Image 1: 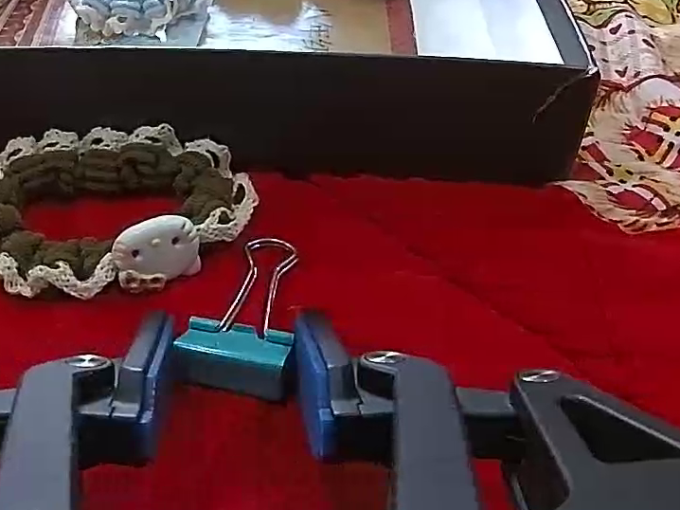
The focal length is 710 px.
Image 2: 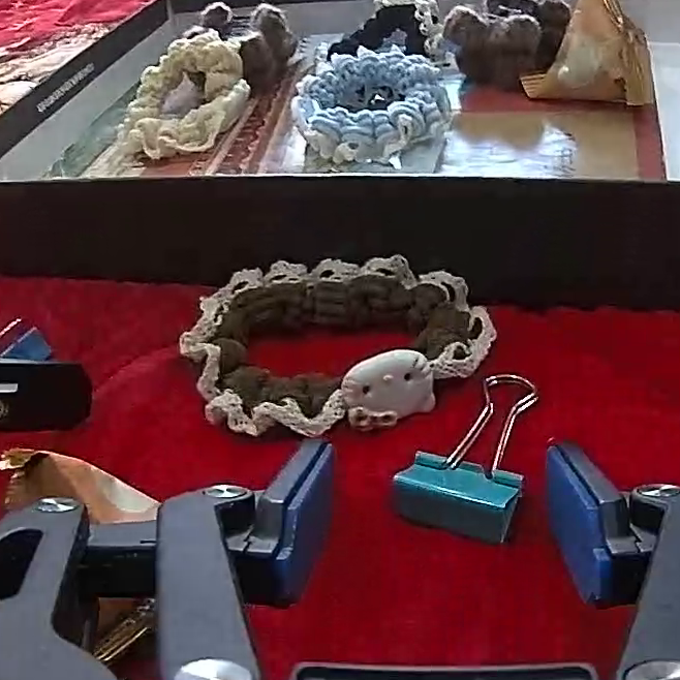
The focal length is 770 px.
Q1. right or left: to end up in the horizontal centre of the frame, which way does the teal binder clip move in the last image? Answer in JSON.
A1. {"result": "left"}

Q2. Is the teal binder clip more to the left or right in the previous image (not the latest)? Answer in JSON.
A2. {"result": "left"}

